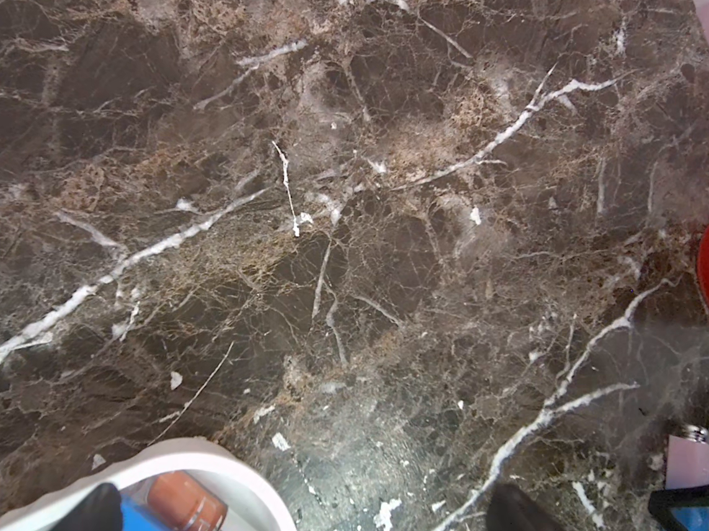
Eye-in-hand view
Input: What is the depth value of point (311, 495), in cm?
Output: 23.9 cm, roughly.
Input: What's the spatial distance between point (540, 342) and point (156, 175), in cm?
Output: About 27.6 cm, straight-line.
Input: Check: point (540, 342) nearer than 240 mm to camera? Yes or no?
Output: No.
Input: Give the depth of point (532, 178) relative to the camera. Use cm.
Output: Somewhere near 32.2 cm.
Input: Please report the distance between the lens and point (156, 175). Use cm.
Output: Point (156, 175) sits about 21.9 cm away.
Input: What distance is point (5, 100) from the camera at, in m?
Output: 0.193 m or so.
